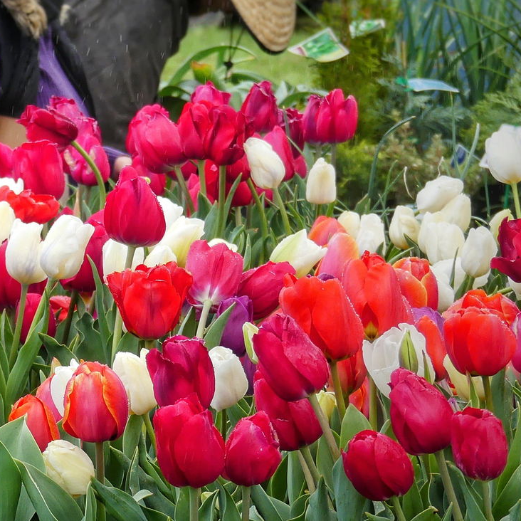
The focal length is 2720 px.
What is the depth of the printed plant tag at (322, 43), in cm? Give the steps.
Edge pixels: (289, 52), (331, 29)
True size ≈ 6.9 cm
Apparent size = √((331 - 289)² + (52 - 29)²) = 48 px
Distance from the camera = focal length · true size / apparent size = 2720 · 6.9 / 48 = 391.0 cm
